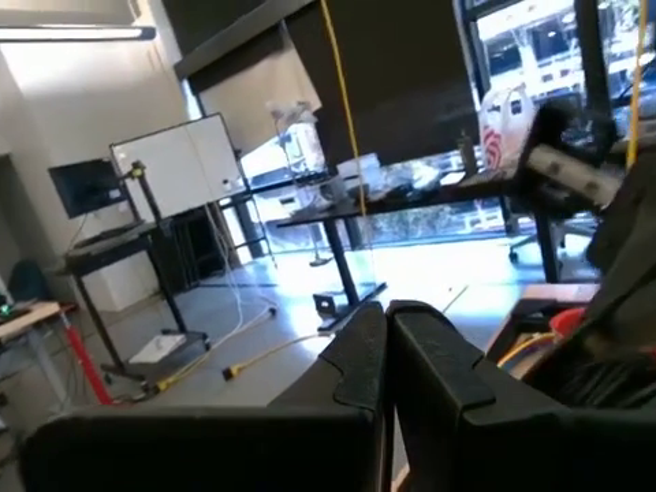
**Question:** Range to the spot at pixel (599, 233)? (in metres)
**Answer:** 0.2

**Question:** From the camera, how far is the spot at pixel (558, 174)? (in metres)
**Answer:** 0.2

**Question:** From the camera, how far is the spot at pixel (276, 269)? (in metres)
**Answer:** 4.6

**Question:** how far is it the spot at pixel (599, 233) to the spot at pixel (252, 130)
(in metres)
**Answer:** 4.4

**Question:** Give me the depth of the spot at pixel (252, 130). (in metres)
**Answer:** 4.3

